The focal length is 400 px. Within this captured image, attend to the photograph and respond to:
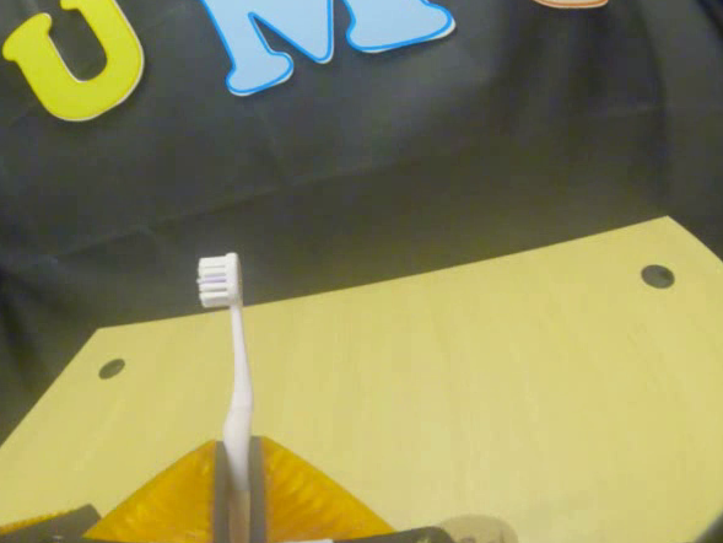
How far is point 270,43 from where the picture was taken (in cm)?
44.9

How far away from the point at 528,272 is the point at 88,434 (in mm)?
668

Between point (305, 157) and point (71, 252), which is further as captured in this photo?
point (71, 252)

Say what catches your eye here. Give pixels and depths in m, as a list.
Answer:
- upright toothbrush [242,392]: 0.142 m

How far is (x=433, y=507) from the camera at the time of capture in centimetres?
26.8

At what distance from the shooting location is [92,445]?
0.37 metres

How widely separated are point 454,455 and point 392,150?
1.403 feet

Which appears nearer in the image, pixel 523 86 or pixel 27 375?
pixel 523 86

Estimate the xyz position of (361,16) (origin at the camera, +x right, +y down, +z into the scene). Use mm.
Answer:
(33, -373, 419)

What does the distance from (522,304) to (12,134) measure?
935 mm

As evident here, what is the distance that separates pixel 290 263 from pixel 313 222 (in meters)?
0.09

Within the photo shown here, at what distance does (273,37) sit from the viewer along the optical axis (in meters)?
0.44

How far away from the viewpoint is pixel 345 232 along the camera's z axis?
1.974 ft

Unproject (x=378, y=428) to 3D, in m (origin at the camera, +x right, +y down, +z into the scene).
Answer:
(0.026, 0.173, 0.364)

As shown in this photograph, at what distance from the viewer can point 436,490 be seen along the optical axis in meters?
0.28

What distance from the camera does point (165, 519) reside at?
0.07 meters

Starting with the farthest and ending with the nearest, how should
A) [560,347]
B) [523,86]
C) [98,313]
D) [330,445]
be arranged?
[98,313]
[523,86]
[560,347]
[330,445]

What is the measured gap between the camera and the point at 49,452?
353 mm
